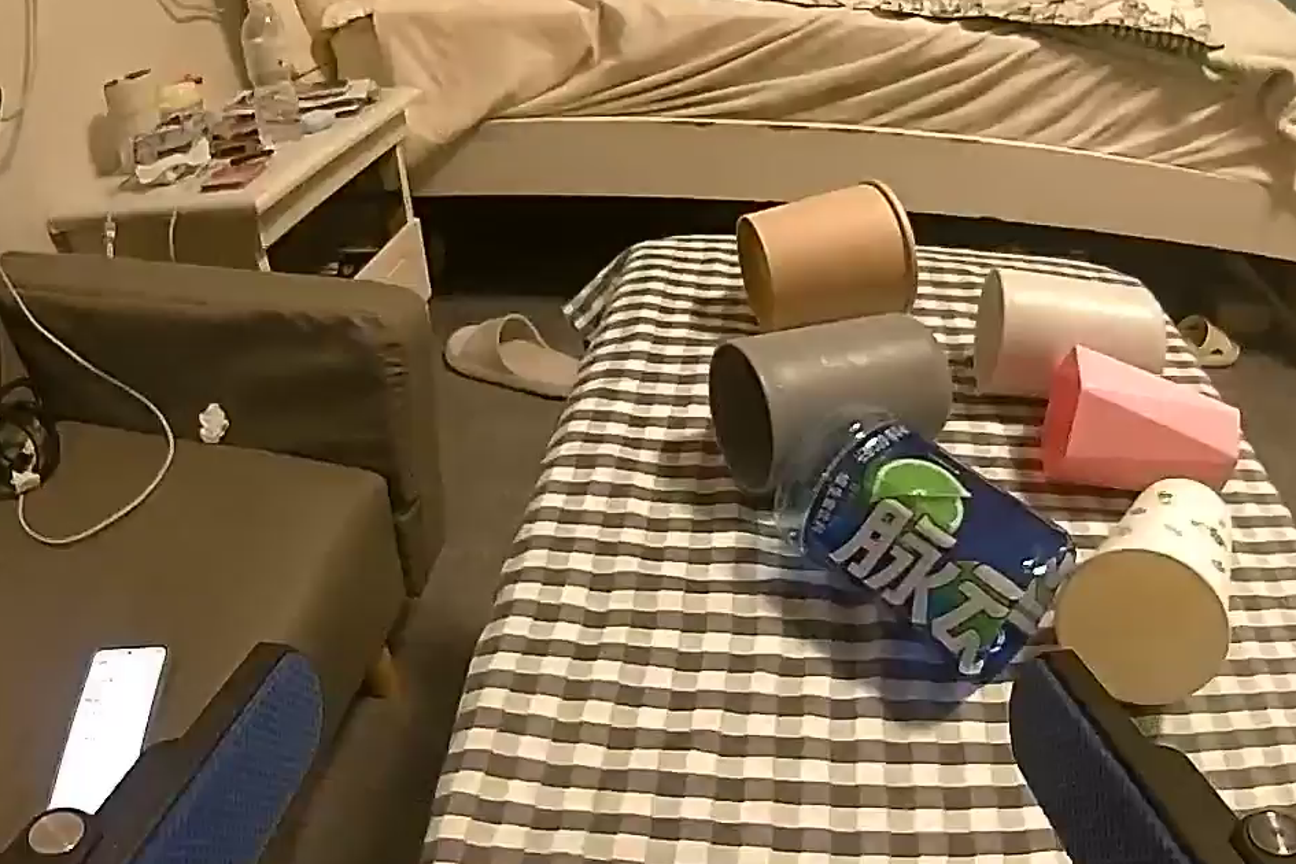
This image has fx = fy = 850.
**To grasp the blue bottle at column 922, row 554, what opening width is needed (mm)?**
approx. 59 millimeters

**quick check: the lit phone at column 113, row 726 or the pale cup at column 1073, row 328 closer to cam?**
the pale cup

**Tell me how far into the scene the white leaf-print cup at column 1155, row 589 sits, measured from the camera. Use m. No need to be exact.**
approx. 0.27 meters

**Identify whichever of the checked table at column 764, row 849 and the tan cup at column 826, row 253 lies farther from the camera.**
the tan cup

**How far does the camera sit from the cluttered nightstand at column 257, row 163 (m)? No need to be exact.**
approx. 0.96 meters

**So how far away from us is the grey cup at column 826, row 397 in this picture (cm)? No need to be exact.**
approx. 36 centimeters

